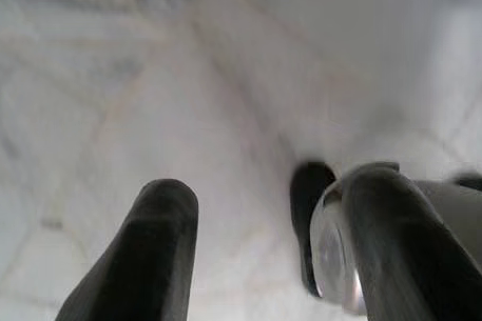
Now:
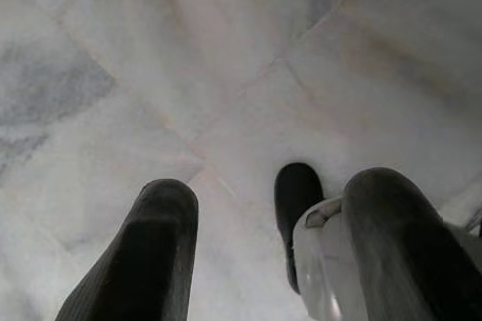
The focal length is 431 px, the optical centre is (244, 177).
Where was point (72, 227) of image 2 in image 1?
[217, 287]
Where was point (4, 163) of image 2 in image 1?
hidden
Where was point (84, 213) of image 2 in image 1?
[230, 271]
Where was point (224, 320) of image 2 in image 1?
out of view
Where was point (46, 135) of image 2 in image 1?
hidden
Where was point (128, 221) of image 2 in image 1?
on the gripper
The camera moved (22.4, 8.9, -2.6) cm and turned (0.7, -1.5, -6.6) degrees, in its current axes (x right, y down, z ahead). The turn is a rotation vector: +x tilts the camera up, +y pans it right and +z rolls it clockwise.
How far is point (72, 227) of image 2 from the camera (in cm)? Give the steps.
Match in image 1: (217, 287)
Lens distortion: small
Without the rotation = (217, 287) rotated by (-0.7, 1.5, 6.6) degrees = (215, 289)
Disparity in x = 215 - 72 = 143 px
Pixels from centre = 215 - 244 = -29 px
Depth = (focal length · move right - pixels from centre · move ahead) / disparity = (431 · 22.4 - (-29) · (-2.6)) / 143 = (9654.4 - 75.4) / 143 = 9579 / 143 = 67.0 cm
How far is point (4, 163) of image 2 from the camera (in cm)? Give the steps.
Match in image 1: hidden, so can't triangulate
Depth ≈ 65.9 cm
